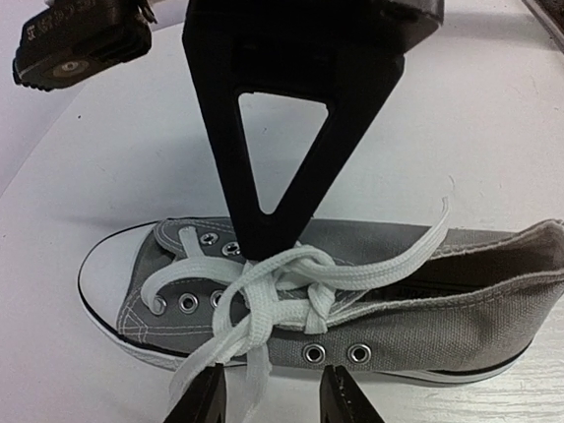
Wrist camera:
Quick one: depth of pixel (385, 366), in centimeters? 11.2 centimeters
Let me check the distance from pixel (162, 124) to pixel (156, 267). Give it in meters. 0.208 meters
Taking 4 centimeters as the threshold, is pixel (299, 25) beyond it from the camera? Yep
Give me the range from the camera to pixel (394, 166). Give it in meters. 0.212 meters
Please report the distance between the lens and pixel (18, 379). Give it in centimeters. 18.8 centimeters
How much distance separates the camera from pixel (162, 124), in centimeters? 32.4 centimeters
